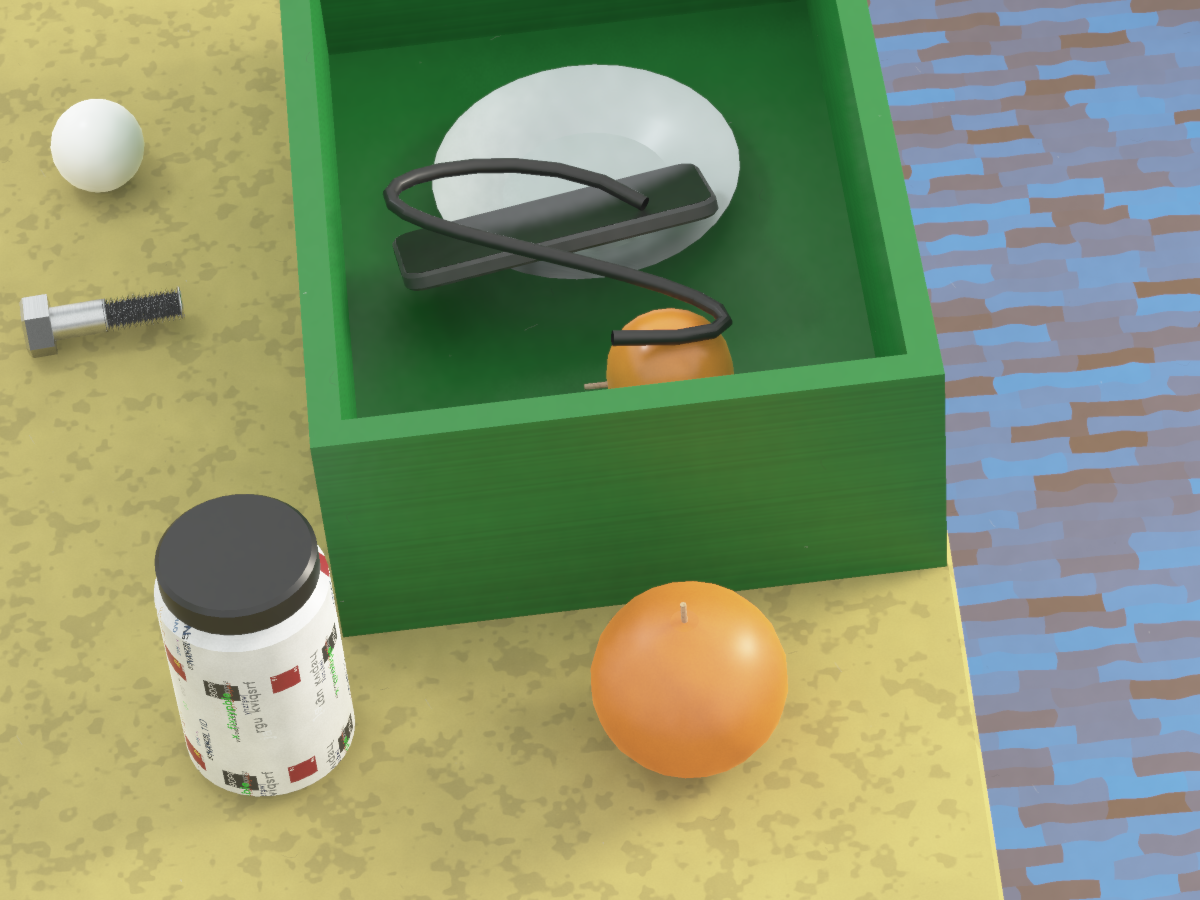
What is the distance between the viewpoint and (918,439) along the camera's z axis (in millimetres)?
1768

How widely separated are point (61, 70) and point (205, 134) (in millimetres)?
89

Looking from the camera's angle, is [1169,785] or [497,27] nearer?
[497,27]

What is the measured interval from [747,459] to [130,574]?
11.19 inches

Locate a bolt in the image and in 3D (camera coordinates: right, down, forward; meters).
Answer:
(90,317), at (-0.231, -0.060, 1.939)

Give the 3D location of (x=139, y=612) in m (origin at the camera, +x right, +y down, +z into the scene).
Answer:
(-0.198, 0.070, 1.842)

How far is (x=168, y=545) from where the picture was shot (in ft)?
5.601

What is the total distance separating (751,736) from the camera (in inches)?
67.91

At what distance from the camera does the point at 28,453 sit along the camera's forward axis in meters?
1.910

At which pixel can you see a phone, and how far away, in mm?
(557, 226), 1910 mm

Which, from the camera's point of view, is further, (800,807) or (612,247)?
(612,247)

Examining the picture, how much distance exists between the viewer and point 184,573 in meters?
1.696

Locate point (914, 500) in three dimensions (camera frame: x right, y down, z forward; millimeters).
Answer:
(132, 21, 1795)

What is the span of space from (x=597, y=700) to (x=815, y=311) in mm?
274

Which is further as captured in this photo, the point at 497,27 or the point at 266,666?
the point at 497,27

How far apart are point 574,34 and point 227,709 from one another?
48.2 centimetres

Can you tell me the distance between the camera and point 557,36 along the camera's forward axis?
81.44 inches

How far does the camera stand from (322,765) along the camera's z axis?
1.762 m

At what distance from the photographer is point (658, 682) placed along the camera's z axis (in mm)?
1711
